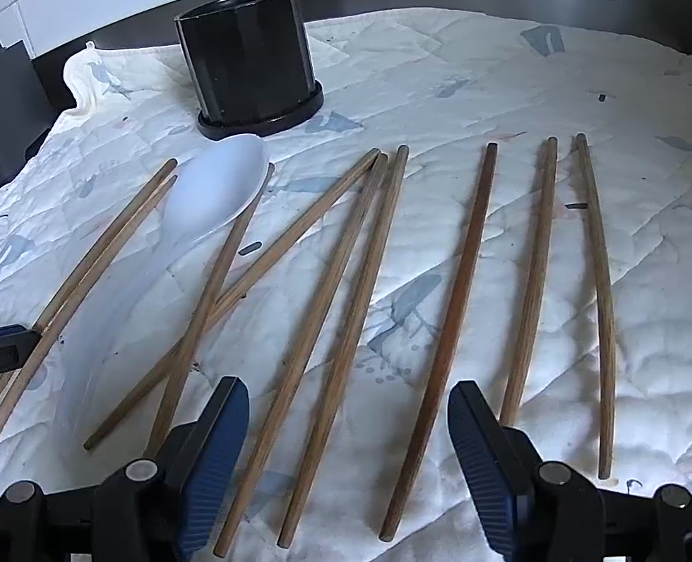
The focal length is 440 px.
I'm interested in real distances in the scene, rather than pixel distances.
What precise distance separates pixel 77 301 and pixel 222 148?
0.452 ft

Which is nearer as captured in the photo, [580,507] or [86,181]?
[580,507]

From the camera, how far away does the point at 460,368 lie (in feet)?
0.521

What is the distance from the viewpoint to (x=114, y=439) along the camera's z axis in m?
0.157

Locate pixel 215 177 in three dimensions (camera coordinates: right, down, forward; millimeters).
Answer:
(-86, -68, 270)

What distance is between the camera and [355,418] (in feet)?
0.501

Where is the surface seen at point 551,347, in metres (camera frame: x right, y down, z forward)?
(0.082, 0.027, 0.159)

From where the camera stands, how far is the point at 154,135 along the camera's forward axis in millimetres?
379

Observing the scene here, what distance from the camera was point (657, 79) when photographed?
0.316 metres

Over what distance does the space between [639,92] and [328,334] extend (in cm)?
36.4

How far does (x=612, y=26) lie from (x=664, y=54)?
0.071 meters

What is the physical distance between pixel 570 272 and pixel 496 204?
6.3 cm

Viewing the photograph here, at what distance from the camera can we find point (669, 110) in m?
0.281

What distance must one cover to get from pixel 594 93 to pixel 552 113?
7.4cm

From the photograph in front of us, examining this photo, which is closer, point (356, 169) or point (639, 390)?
point (639, 390)

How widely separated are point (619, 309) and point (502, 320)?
0.056 metres

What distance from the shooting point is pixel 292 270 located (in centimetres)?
21.3

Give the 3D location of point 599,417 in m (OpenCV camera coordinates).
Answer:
(0.090, 0.049, 0.129)

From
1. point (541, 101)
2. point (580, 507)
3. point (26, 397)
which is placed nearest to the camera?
point (580, 507)

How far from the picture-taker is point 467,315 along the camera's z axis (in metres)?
0.176

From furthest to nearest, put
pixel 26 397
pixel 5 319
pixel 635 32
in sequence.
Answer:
pixel 635 32
pixel 5 319
pixel 26 397

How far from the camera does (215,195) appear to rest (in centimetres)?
26.4

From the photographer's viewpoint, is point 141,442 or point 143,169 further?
point 143,169
